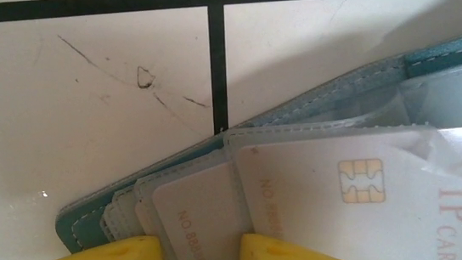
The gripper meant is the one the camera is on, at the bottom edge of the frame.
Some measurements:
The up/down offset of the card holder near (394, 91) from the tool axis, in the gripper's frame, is 0.042 m up.
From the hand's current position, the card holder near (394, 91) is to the right.
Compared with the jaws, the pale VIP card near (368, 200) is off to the right.
